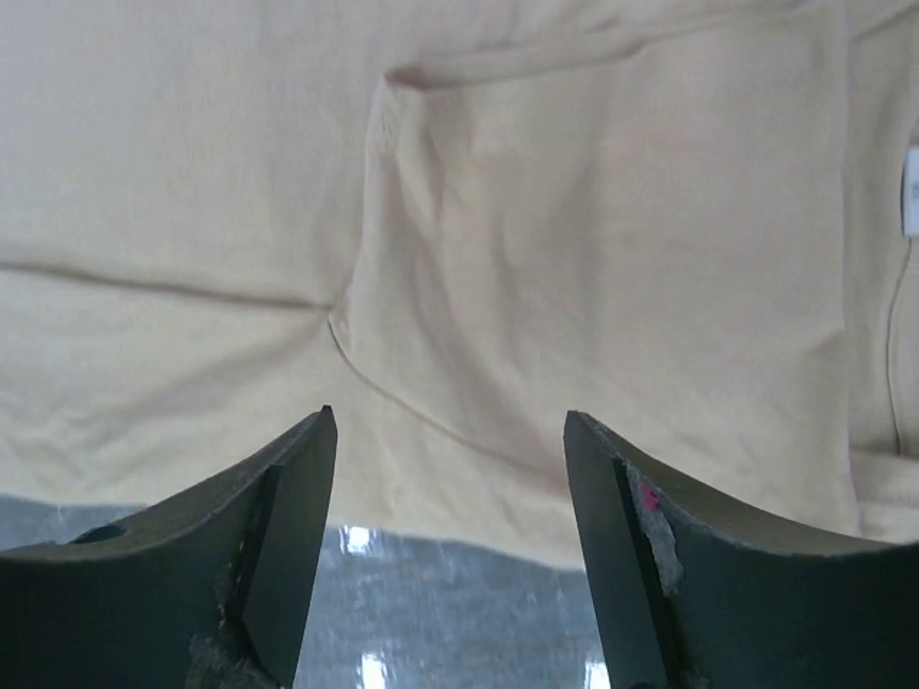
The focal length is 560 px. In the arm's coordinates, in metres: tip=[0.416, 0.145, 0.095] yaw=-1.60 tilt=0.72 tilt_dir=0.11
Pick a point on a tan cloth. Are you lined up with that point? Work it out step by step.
Tan cloth: pixel (626, 223)
Going straight down, the gripper lands at: (475, 367)
Offset right in the picture ≈ 0.057 m
Offset up in the picture ≈ 0.057 m
Picture right, in the arm's axes = (cos(yaw), sin(yaw)) = (cos(-1.60), sin(-1.60)) = (-0.029, -1.000)
Picture up, in the arm's axes = (-sin(yaw), cos(yaw)) = (1.000, -0.029)
Move = offset right × picture right + offset up × picture up = 0.057 × (-0.029, -1.000) + 0.057 × (1.000, -0.029) = (0.055, -0.059) m
Target = tip + move = (0.416, 0.145) + (0.055, -0.059) = (0.471, 0.086) m
Length of the move = √(0.055² + (-0.059)²) = 0.081 m
Lined up (within 0.02 m)? 0.081 ≥ 0.02, so no
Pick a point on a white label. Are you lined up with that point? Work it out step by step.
White label: pixel (911, 175)
Going straight down, the gripper lands at: (475, 367)
Offset right in the picture ≈ 0.153 m
Offset up in the picture ≈ 0.070 m
Picture right, in the arm's axes = (cos(yaw), sin(yaw)) = (cos(-1.60), sin(-1.60)) = (-0.029, -1.000)
Picture up, in the arm's axes = (-sin(yaw), cos(yaw)) = (1.000, -0.029)
Move = offset right × picture right + offset up × picture up = 0.153 × (-0.029, -1.000) + 0.070 × (1.000, -0.029) = (0.066, -0.155) m
Target = tip + move = (0.416, 0.145) + (0.066, -0.155) = (0.482, -0.010) m
Length of the move = √(0.066² + (-0.155)²) = 0.168 m
Lined up (within 0.02 m)? 0.168 ≥ 0.02, so no
